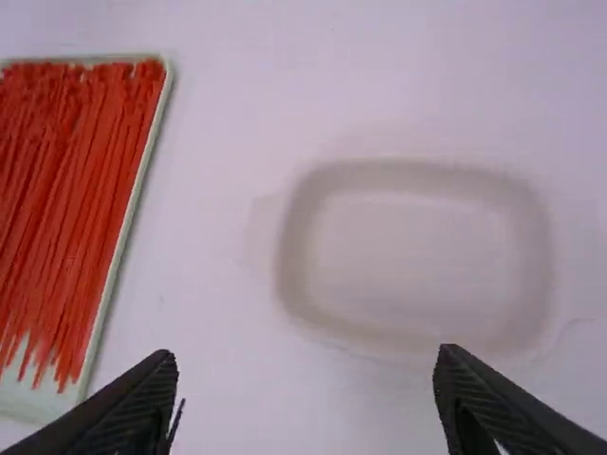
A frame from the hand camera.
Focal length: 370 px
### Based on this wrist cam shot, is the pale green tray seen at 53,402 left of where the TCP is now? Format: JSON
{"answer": true}

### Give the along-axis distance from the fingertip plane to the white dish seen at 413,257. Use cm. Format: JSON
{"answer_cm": 18.3}

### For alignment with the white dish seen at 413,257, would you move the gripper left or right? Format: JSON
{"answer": "right"}

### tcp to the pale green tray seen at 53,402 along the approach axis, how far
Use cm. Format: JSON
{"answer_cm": 15.4}

